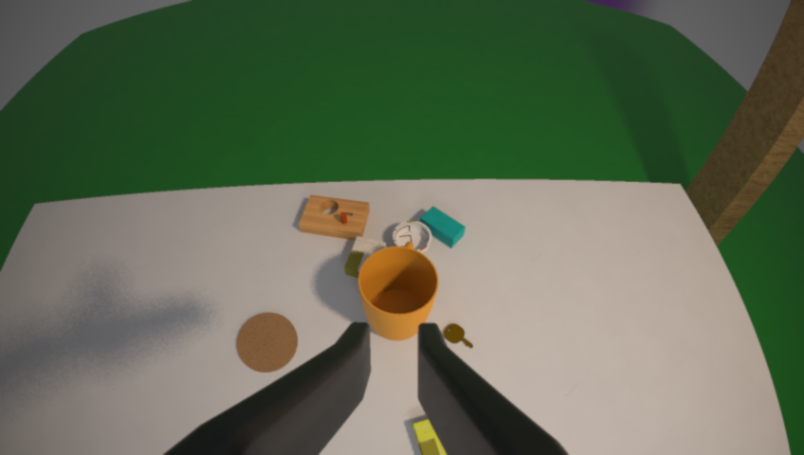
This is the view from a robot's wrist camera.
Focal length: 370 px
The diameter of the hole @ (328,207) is 3.2cm.
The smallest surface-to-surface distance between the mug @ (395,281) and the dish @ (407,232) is 2.2cm.
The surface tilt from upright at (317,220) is 90°.
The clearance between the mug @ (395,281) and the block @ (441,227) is 7.4cm.
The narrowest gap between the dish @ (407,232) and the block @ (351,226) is 4.8cm.
